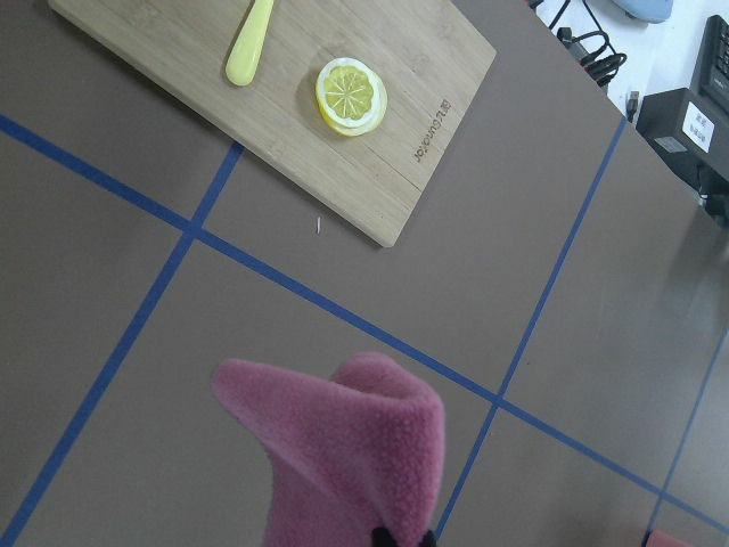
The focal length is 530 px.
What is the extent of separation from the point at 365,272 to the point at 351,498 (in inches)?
14.28

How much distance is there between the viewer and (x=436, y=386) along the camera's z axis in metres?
0.566

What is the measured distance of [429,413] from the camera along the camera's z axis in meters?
0.144

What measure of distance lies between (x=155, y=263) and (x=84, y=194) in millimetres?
71

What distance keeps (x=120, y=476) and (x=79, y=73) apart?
1.007 ft

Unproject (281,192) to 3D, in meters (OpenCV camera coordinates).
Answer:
(-0.073, -0.074, 0.463)

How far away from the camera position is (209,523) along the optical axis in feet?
1.496

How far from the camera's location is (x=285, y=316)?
0.474 metres

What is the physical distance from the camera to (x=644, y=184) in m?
0.709

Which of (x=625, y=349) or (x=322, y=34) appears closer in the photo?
(x=322, y=34)

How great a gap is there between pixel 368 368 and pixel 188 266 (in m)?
0.285

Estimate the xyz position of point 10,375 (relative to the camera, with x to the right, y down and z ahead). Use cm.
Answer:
(-25.2, 7.0, 37.6)

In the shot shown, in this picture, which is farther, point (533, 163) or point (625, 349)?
point (625, 349)

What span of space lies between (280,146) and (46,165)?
17.3cm

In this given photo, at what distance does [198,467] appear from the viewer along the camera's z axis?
0.447 metres

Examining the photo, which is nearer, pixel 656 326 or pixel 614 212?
pixel 614 212

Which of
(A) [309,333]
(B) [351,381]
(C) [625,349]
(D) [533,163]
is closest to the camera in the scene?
(B) [351,381]

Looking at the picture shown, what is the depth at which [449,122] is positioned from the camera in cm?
52.7

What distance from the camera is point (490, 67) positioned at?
1.849 ft

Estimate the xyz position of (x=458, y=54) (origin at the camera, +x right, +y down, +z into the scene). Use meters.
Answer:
(0.093, -0.221, 0.525)

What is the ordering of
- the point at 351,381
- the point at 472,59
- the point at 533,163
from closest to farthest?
the point at 351,381 → the point at 472,59 → the point at 533,163

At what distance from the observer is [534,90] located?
23.52 inches

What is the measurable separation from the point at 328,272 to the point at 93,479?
9.90 inches
